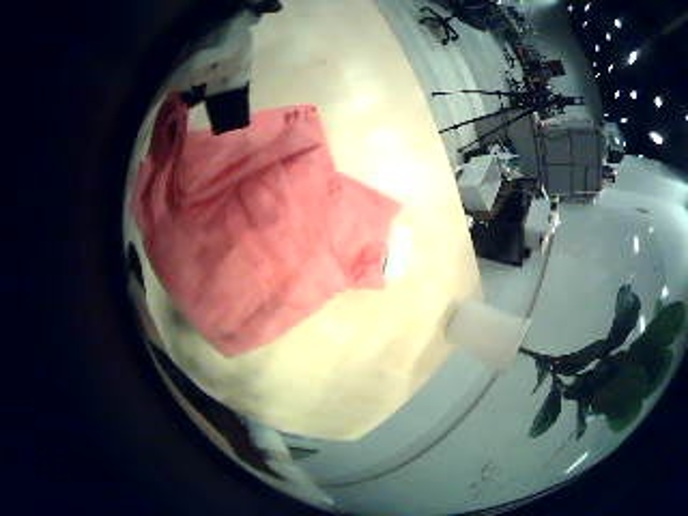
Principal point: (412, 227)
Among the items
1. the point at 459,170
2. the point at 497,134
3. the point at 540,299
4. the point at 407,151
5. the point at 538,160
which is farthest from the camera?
the point at 497,134

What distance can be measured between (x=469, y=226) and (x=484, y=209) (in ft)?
0.908

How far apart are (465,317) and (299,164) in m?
0.503

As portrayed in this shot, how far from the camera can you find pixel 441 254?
0.365m

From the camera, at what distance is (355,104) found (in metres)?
0.196

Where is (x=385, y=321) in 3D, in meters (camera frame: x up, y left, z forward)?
(-0.182, 0.052, 0.282)

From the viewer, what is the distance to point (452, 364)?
2.463 feet

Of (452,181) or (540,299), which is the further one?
(540,299)

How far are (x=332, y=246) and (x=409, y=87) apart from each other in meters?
0.314

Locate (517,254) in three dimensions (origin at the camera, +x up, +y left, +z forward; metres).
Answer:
(-0.214, -0.809, 1.108)

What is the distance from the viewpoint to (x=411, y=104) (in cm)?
25.8

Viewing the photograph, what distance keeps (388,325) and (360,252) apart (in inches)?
7.14

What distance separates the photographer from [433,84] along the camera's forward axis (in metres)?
1.250

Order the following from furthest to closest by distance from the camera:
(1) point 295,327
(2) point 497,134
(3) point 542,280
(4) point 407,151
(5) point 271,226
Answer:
1. (2) point 497,134
2. (3) point 542,280
3. (4) point 407,151
4. (1) point 295,327
5. (5) point 271,226

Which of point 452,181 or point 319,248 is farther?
point 452,181

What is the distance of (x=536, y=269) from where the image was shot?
1.043 metres

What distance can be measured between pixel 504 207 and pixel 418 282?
114.6 cm

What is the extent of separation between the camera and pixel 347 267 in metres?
0.194

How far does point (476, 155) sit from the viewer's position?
5.149ft

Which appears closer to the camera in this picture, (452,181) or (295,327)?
(295,327)

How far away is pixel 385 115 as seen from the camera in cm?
23.0

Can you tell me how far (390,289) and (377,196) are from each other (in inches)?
6.54

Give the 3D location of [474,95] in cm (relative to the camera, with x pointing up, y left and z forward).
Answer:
(179.2, -83.6, 172.3)
